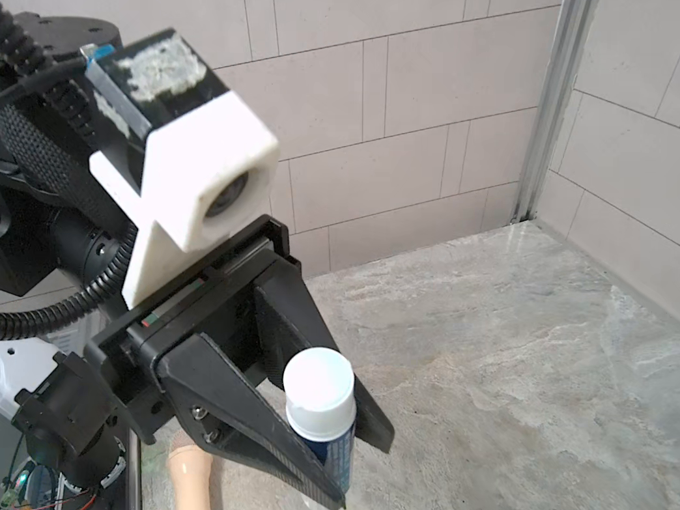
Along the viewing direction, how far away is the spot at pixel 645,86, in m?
0.686 m

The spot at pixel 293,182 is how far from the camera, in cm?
73.0 cm

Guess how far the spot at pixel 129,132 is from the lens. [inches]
4.5 in

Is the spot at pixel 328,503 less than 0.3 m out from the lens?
yes

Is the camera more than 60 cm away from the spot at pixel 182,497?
no

